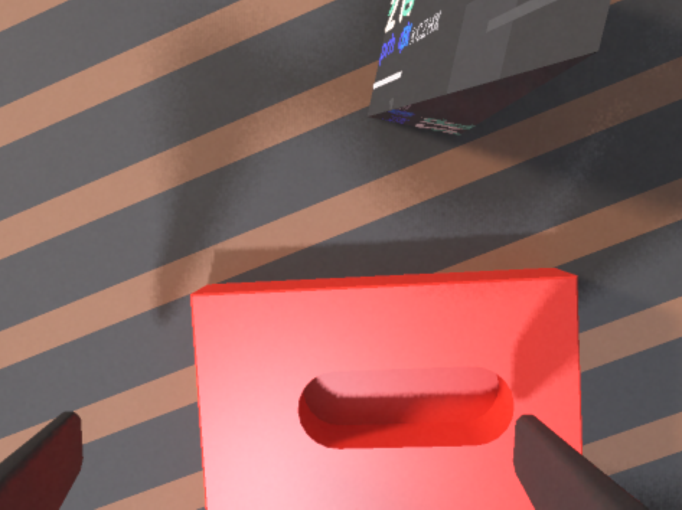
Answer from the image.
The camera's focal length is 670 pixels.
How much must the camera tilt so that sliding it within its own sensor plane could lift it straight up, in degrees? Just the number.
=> 85
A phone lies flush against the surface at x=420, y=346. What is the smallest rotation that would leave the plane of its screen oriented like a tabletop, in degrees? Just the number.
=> 0
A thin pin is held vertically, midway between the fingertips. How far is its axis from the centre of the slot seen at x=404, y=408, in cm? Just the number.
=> 2.3
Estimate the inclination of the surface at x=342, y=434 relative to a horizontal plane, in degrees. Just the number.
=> 90
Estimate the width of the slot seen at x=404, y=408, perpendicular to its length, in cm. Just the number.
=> 1.9
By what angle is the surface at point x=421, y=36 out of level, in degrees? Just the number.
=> 76
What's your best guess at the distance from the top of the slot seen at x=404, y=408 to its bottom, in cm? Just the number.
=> 1.7
